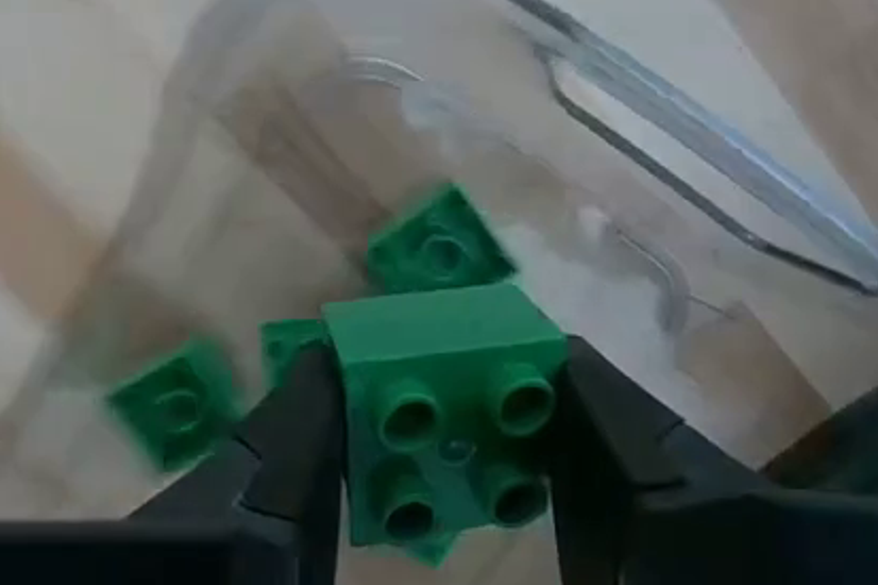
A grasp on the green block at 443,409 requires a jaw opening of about 0.025m.
